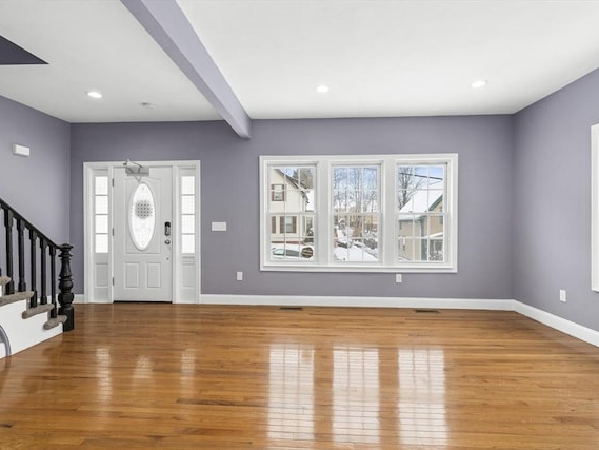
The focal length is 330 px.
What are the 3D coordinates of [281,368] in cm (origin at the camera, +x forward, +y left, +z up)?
(271, 15, -118)

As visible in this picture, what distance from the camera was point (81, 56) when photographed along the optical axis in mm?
2862

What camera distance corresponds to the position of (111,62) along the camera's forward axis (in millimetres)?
2980

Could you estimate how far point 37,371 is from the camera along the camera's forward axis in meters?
2.65

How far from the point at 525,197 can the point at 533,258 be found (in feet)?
2.59

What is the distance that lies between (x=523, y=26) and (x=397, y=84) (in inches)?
49.1

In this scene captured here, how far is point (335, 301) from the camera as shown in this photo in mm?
4708

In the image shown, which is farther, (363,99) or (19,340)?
(363,99)

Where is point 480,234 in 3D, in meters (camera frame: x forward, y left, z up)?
(4.57, -2.52, -0.13)

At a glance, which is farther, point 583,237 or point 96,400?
point 583,237

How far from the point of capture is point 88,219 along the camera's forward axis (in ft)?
16.1

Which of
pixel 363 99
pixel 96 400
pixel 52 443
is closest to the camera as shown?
pixel 52 443

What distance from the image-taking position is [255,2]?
7.25 ft

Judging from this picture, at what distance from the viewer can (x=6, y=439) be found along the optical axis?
1823 mm

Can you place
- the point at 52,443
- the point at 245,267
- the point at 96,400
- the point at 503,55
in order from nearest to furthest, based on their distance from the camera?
the point at 52,443
the point at 96,400
the point at 503,55
the point at 245,267

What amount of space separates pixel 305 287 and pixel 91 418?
10.1ft

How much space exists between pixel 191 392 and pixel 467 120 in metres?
4.64

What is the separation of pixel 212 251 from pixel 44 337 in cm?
212

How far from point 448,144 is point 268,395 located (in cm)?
398

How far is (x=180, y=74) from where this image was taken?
3.23 metres

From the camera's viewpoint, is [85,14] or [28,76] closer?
[85,14]

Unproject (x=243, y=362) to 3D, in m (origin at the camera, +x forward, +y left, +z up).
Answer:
(2.84, 0.48, -1.18)

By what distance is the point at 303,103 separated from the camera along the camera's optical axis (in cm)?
413
